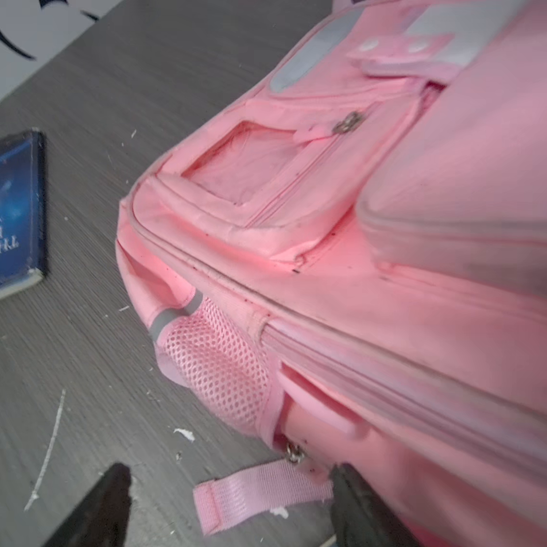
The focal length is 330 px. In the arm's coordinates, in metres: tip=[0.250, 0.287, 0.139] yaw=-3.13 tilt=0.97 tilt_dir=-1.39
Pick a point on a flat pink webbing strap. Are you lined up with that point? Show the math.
Flat pink webbing strap: pixel (256, 492)
Where the gripper would land if lowered straight down: (278, 477)
Gap right in the picture ≈ -0.014 m
Gap up in the picture ≈ -0.008 m
Picture right, in the arm's axes = (cos(yaw), sin(yaw)) = (cos(-3.13), sin(-3.13)) = (-1.000, -0.012)
Picture up, in the arm's axes = (-sin(yaw), cos(yaw)) = (0.012, -1.000)
Move = gap right × picture right + gap up × picture up = -0.014 × (-1.000, -0.012) + (-0.008) × (0.012, -1.000) = (0.014, 0.008) m
Goal = tip + move = (0.250, 0.287) + (0.014, 0.008) = (0.264, 0.295) m
Distance to move = √(0.014² + 0.008²) = 0.016 m
Lined up (within 0.02 m)? 0.016 < 0.02, so yes
